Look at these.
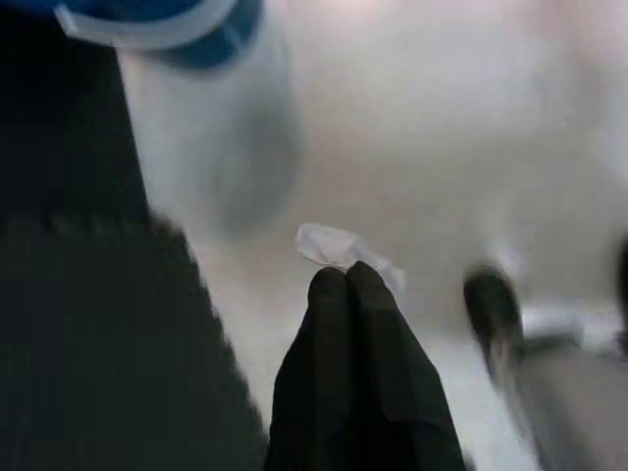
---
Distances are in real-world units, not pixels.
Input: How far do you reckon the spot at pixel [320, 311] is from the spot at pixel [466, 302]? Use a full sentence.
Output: The spot at pixel [320, 311] and the spot at pixel [466, 302] sit about 556 mm from each other.
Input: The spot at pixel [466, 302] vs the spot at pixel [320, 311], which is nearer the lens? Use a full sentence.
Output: Of the spot at pixel [320, 311] and the spot at pixel [466, 302], the one nearer the lens is the spot at pixel [320, 311].
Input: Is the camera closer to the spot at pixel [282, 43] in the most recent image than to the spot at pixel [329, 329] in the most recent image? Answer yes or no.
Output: no
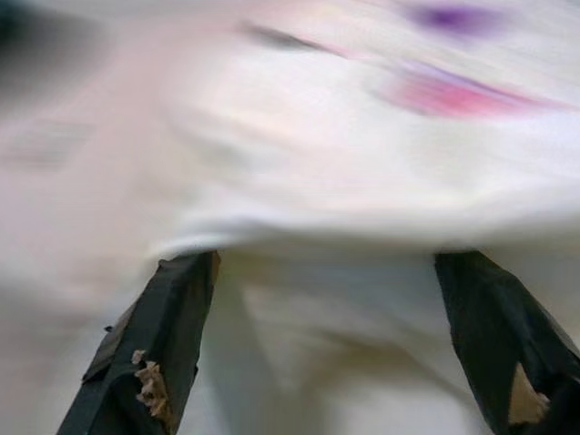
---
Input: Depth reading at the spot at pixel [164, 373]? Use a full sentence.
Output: The camera is separated from the spot at pixel [164, 373] by 67 mm.
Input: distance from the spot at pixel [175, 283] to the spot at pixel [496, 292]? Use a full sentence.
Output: The real-world distance between the spot at pixel [175, 283] and the spot at pixel [496, 292] is approximately 66 mm.
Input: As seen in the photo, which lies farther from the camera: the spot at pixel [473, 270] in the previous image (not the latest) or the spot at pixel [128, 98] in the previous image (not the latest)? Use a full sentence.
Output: Between the spot at pixel [128, 98] in the previous image (not the latest) and the spot at pixel [473, 270] in the previous image (not the latest), the one that lies farther from the camera is the spot at pixel [128, 98] in the previous image (not the latest).
